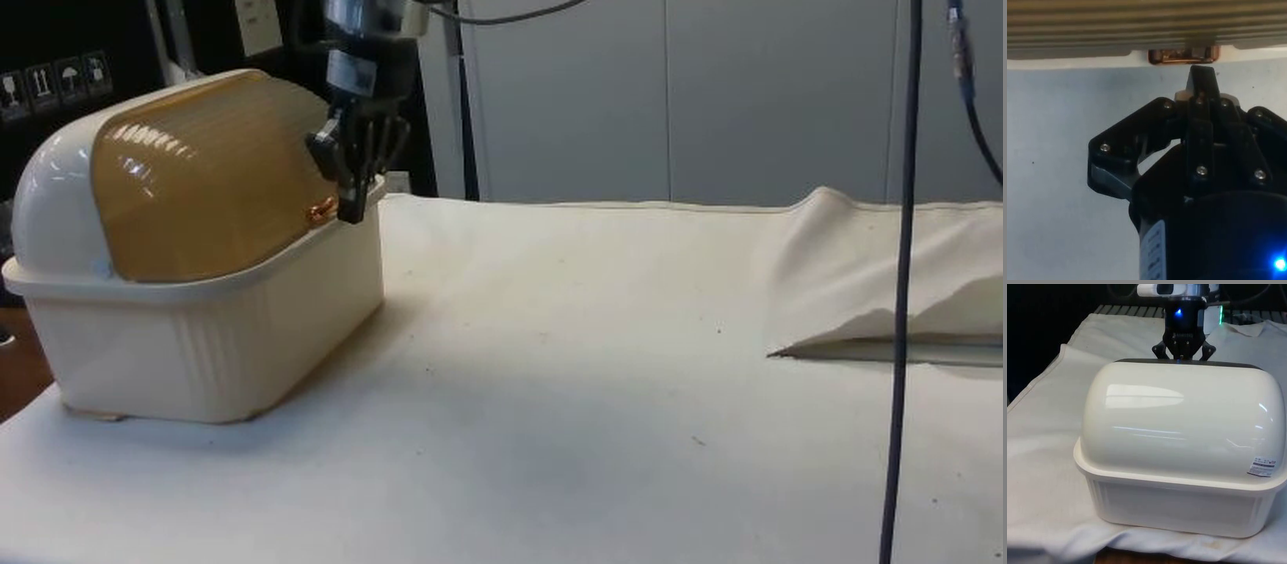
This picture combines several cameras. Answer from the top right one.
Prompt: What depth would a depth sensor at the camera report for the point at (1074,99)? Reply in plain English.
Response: 41.4 centimetres or so.

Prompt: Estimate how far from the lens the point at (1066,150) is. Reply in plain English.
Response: It's 44.0 centimetres away.

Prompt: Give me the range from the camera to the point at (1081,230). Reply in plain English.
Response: The depth is 48.4 centimetres.

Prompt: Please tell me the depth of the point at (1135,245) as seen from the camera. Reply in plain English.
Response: I'd say 48.9 centimetres.

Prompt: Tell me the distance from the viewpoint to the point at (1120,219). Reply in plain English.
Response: The camera is 47.3 centimetres from the point at (1120,219).

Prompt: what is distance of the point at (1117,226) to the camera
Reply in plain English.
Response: The point at (1117,226) sits about 47.8 centimetres away.

